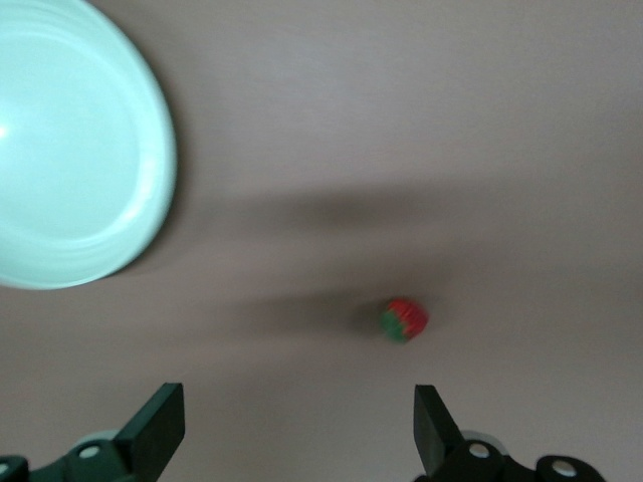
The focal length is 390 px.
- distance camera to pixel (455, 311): 30.3 centimeters.
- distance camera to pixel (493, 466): 9.7 centimeters.
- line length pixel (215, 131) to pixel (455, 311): 22.4 centimeters.
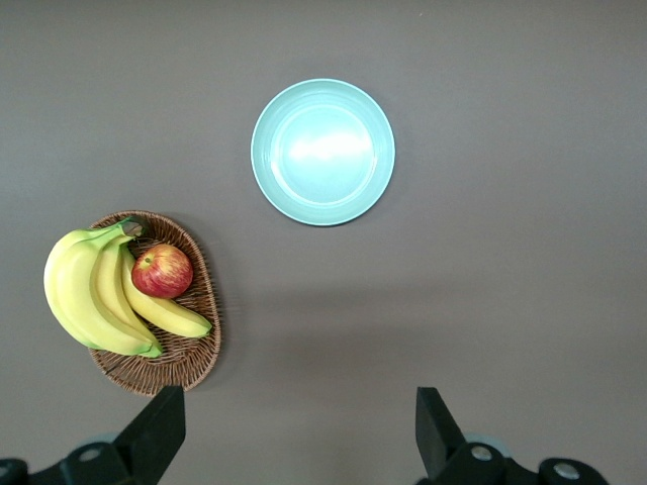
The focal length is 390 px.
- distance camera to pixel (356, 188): 55.6 centimeters.
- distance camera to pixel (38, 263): 59.6 centimeters.
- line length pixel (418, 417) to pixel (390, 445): 52.5 centimeters.
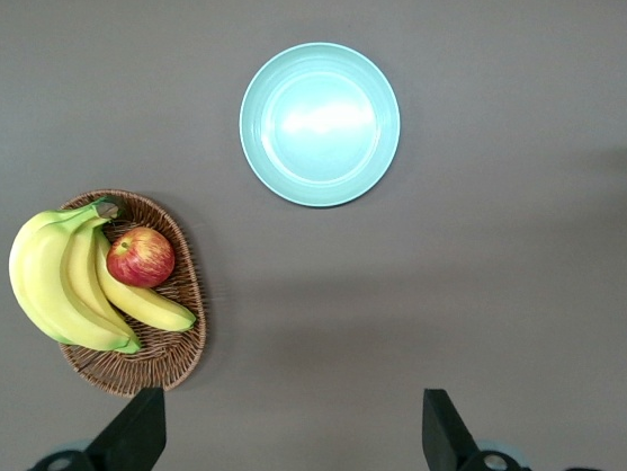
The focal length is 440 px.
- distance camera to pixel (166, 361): 60.0 centimeters.
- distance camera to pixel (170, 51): 55.8 centimeters.
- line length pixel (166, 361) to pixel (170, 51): 41.0 centimeters.
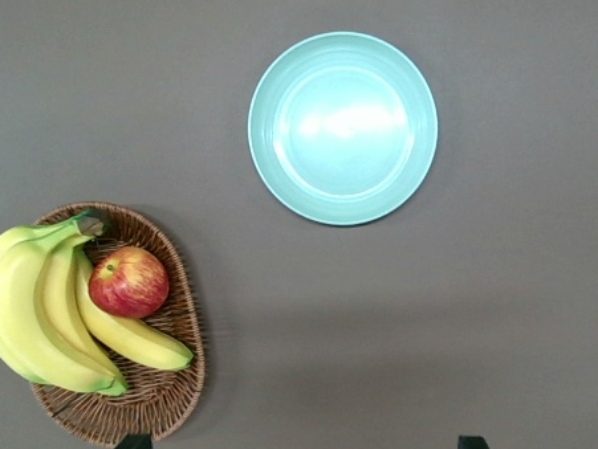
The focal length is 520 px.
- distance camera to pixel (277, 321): 58.2 centimeters.
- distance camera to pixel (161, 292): 55.8 centimeters.
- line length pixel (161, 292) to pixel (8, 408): 26.0 centimeters.
